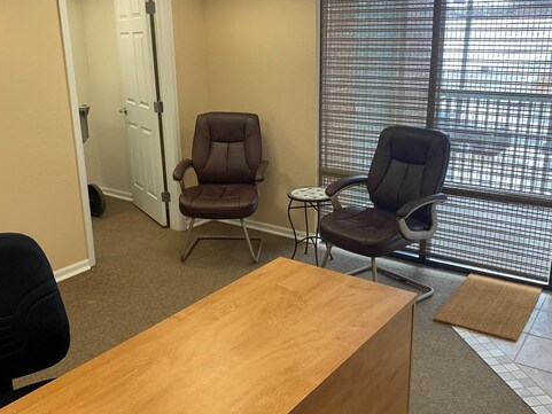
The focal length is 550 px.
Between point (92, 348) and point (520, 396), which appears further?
point (92, 348)

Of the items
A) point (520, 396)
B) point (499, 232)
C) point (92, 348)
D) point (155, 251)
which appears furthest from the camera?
point (155, 251)

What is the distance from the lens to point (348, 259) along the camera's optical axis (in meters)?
4.13

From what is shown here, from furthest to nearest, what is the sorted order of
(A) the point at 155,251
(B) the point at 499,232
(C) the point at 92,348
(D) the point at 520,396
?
(A) the point at 155,251, (B) the point at 499,232, (C) the point at 92,348, (D) the point at 520,396

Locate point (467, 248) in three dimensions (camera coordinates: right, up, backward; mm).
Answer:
(1326, -285, -3805)

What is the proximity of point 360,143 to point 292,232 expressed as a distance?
1.02 metres

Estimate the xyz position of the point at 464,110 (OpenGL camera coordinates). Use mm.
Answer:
(1231, 631, -3576)

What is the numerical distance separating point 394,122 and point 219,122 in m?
1.37

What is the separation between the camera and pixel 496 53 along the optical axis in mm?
3382

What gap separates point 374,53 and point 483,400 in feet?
7.86

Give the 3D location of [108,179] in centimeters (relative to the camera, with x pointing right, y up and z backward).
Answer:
(-179, 30, -592)

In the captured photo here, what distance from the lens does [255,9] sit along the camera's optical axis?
433cm

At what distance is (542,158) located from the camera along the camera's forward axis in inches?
133

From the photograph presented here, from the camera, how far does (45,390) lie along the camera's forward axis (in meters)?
1.42

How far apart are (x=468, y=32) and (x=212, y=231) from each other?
101 inches

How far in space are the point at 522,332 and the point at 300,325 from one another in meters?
1.90

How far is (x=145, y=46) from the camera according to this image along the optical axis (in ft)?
14.8

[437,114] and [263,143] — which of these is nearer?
[437,114]

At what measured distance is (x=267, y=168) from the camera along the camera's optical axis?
15.2 feet

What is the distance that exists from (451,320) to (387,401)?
4.92 feet

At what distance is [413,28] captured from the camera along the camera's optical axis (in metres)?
3.66

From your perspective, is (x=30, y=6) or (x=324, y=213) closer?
(x=30, y=6)

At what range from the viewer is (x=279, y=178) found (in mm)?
4617
